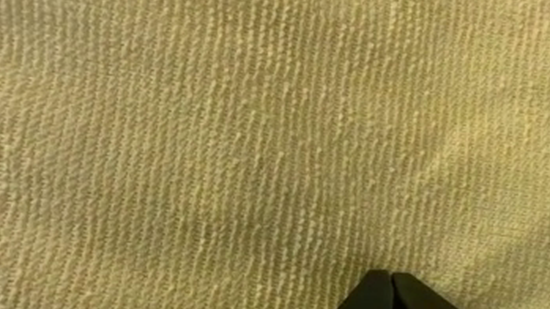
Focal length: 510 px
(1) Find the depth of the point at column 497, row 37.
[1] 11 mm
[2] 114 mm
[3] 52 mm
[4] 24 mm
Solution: 2
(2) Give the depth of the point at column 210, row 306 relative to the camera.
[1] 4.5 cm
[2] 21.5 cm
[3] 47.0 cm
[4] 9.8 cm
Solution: 4
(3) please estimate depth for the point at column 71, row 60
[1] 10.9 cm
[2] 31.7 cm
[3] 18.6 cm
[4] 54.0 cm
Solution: 1
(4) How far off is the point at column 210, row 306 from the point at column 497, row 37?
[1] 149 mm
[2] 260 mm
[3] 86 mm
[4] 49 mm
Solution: 3
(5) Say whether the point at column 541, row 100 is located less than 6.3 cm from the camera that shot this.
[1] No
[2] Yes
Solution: 1
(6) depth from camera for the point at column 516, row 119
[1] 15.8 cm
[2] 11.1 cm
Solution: 2
